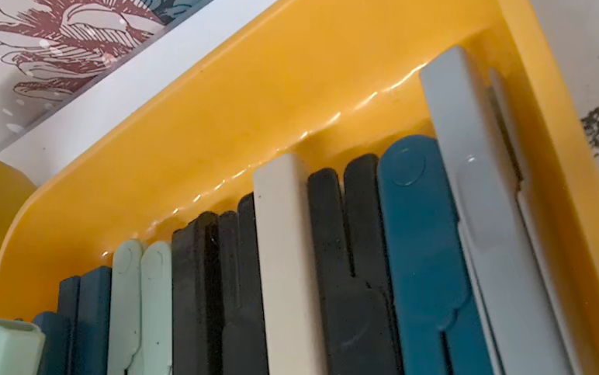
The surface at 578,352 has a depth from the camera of 165mm.
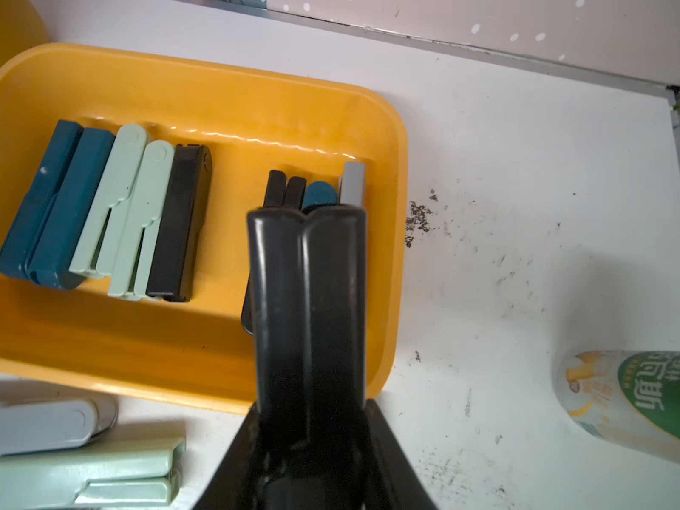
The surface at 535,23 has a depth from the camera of 369mm.
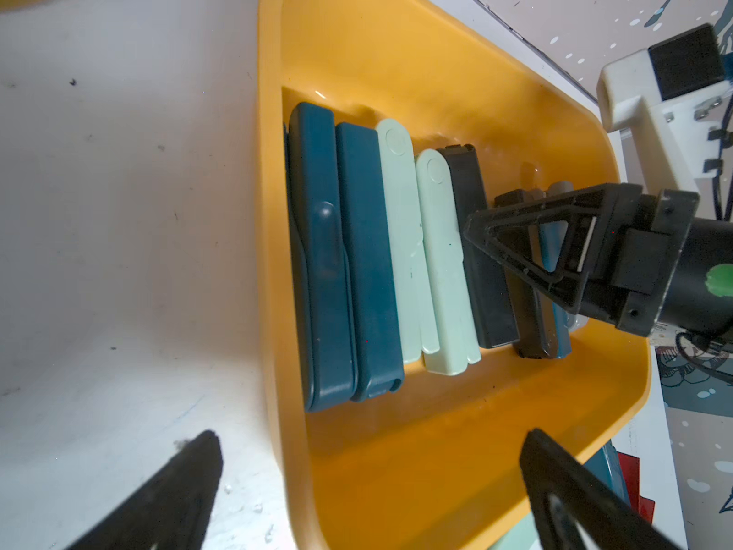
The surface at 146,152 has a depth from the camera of 143mm.
